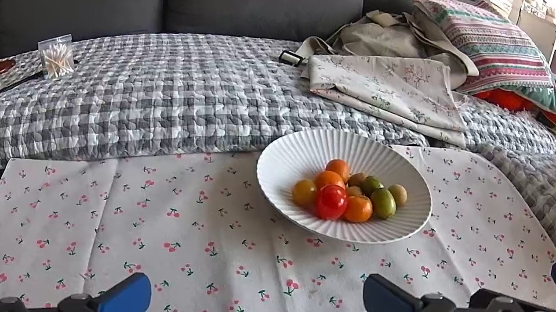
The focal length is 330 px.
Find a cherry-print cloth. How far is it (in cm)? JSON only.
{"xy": [194, 256], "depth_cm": 32.6}
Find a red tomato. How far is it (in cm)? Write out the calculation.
Pixel: (331, 201)
Endpoints: (330, 184), (330, 220)
Span in the image = 220 - 184 = 36 px
Actual span ~ 3.8 cm
Depth = focal length * actual span / span in the image = 330 * 3.8 / 36 = 34.8 cm
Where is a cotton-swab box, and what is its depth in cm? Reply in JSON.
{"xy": [56, 55], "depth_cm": 50.3}
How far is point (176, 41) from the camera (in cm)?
73.5
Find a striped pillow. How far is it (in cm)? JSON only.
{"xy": [494, 44], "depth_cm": 56.2}
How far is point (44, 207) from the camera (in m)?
0.353
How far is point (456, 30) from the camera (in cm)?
60.0
